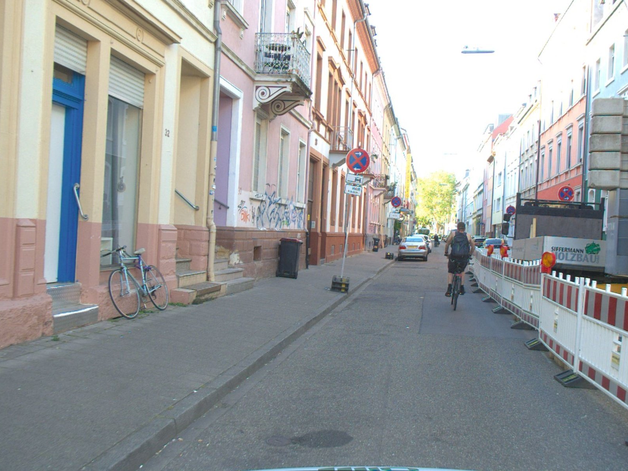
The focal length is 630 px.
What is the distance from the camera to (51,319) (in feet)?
23.1

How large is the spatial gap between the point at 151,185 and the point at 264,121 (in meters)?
6.80

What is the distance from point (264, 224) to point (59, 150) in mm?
8499

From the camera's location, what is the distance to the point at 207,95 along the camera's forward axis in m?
11.8

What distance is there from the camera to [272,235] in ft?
55.4

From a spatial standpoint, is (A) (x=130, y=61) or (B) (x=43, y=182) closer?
(B) (x=43, y=182)

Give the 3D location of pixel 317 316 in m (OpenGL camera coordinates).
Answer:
(0.06, -1.32, -10.88)

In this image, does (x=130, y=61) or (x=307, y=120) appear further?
(x=307, y=120)

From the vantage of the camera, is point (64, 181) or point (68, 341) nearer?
point (68, 341)

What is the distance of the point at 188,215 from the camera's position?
12.0 m

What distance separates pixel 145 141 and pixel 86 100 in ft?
5.62

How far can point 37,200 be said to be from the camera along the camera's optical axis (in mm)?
6889

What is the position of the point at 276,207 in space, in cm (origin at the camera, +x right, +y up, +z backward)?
(-104, 74, -1745)

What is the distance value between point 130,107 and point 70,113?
6.11 ft

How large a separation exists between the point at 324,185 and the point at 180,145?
562 inches

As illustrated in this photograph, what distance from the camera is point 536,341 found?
28.7 ft

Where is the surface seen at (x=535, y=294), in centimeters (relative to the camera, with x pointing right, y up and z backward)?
(349, -88, -990)

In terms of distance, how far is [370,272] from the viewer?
75.9 ft

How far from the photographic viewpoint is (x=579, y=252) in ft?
42.6

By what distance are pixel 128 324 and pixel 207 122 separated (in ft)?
16.4

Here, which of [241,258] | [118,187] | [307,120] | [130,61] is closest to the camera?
[130,61]

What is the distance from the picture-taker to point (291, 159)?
19014 millimetres

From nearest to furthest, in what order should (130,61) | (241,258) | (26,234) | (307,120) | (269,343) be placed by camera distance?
(26,234) → (269,343) → (130,61) → (241,258) → (307,120)
